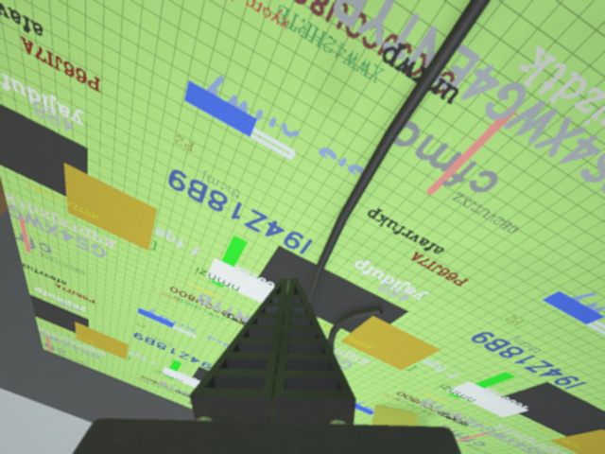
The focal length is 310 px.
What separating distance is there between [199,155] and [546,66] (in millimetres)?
179

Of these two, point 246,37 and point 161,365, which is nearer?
point 246,37

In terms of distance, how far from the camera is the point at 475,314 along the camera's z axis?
0.23m

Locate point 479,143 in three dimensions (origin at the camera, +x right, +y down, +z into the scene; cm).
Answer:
(8.8, -4.2, 15.5)

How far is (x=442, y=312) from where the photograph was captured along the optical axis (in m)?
0.24

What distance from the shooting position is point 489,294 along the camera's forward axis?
218 mm

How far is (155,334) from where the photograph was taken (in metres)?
0.36

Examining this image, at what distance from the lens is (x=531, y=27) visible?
12.4cm

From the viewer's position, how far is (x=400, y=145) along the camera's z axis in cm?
16.4

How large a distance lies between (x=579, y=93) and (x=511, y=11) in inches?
1.86

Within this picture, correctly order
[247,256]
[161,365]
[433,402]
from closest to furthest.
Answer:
[247,256] → [433,402] → [161,365]

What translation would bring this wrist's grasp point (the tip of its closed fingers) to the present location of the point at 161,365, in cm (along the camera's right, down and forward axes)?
(-18.4, 15.5, 27.2)

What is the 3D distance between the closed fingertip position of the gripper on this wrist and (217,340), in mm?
231

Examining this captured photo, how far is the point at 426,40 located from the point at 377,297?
174mm

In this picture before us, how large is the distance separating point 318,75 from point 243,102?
43mm

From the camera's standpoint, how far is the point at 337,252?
222 millimetres

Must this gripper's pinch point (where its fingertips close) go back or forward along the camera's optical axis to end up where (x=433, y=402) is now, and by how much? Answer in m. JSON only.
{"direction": "forward", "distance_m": 0.184}

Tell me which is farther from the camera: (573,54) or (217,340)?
(217,340)

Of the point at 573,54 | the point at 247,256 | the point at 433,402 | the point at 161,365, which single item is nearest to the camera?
the point at 573,54

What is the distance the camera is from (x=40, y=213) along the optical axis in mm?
264

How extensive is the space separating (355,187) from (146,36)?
132mm

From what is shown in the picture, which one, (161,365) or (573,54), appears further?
(161,365)

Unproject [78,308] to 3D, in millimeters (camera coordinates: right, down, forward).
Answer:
(-260, 95, 363)

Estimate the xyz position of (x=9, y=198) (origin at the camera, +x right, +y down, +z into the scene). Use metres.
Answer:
(-0.243, -0.024, 0.259)

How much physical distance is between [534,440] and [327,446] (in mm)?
406

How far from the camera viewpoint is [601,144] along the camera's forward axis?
145mm

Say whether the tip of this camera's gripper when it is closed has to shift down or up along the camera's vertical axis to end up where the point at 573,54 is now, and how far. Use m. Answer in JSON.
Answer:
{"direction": "up", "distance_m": 0.101}
